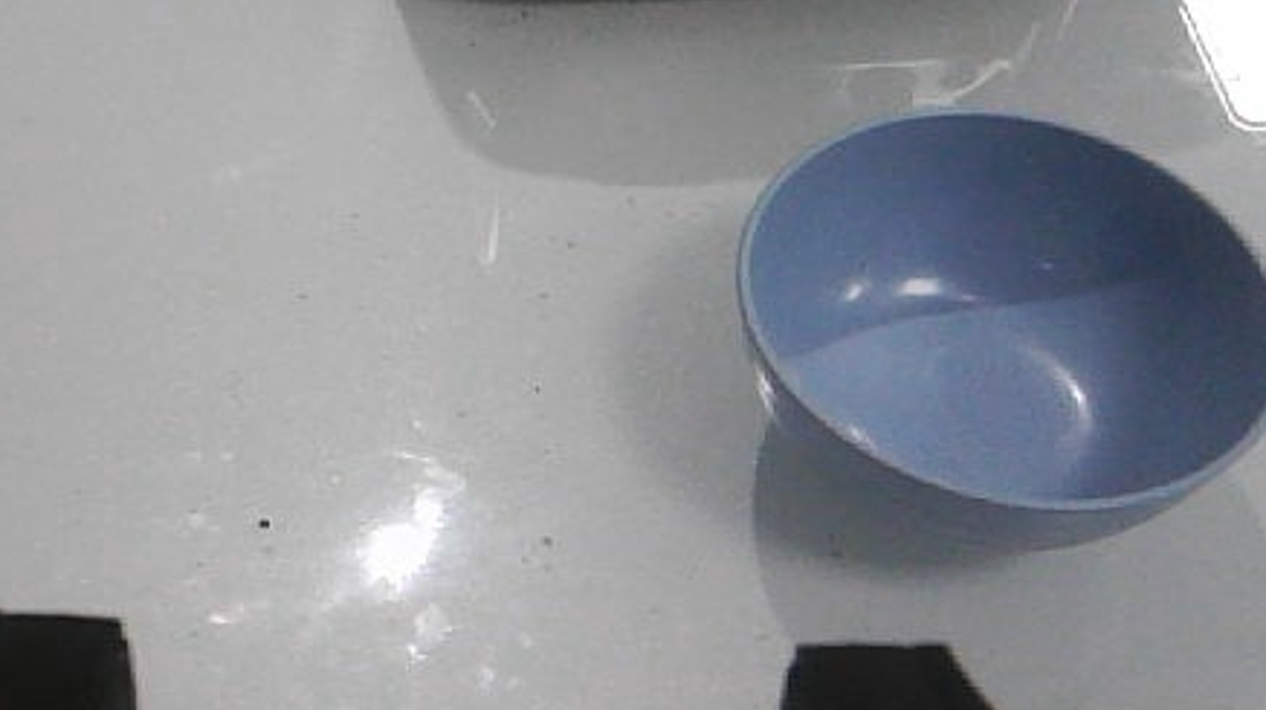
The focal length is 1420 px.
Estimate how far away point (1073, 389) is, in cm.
40.8
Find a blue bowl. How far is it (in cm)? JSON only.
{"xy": [1006, 320], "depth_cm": 42.1}
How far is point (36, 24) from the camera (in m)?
0.521
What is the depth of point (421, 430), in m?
0.409
